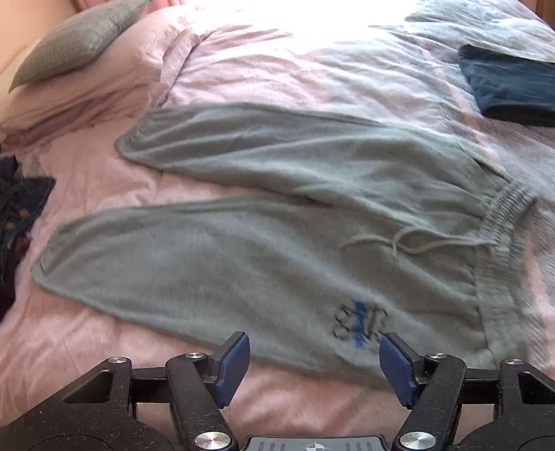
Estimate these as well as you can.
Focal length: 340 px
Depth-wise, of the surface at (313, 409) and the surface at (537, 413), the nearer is the surface at (537, 413).
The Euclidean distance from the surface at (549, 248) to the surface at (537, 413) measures 49.7 centimeters.
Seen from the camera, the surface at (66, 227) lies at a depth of 66.4 centimeters.
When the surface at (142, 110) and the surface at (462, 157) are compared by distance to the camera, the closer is the surface at (462, 157).
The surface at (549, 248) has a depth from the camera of 40.6 centimeters.
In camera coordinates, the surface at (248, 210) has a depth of 54.3 centimeters.
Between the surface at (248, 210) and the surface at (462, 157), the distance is 35.1 centimeters.
